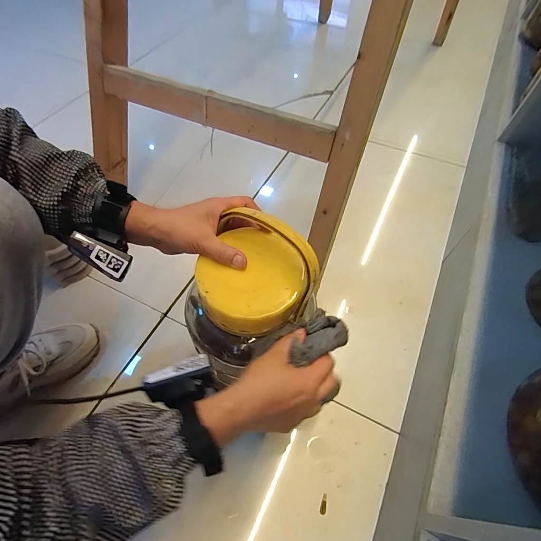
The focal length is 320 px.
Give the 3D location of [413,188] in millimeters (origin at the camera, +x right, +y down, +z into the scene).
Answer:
(399, -226, 952)

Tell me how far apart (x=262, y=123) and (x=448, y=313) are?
1.497 feet

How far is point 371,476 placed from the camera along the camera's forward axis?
48.8cm

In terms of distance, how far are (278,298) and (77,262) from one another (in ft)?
1.664

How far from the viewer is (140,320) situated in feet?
2.071

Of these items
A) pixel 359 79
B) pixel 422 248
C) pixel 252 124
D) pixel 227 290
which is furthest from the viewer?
pixel 422 248

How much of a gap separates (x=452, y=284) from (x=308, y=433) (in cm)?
37.8

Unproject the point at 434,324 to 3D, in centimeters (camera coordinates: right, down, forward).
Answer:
(29.7, 10.2, 60.1)

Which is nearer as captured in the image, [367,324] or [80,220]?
[80,220]

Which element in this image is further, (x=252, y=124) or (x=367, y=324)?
(x=367, y=324)

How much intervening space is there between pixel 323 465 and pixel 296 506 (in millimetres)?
72

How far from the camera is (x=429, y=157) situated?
100.7 cm

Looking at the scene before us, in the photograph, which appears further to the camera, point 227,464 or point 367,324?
point 367,324

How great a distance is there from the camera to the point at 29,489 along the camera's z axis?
0.702 ft

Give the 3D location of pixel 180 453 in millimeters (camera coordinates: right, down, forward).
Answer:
(-78, 158, 256)

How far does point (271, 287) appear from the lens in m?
0.346

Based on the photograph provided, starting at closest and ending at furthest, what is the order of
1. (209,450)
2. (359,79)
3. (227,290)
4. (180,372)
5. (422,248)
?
(209,450) < (180,372) < (227,290) < (359,79) < (422,248)

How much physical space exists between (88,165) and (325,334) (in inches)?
12.61

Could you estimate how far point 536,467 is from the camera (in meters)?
0.351

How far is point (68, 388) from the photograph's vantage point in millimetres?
525

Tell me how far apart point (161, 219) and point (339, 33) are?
174.1cm

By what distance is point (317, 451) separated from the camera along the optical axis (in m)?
0.505

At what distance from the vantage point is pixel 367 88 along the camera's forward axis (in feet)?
1.413
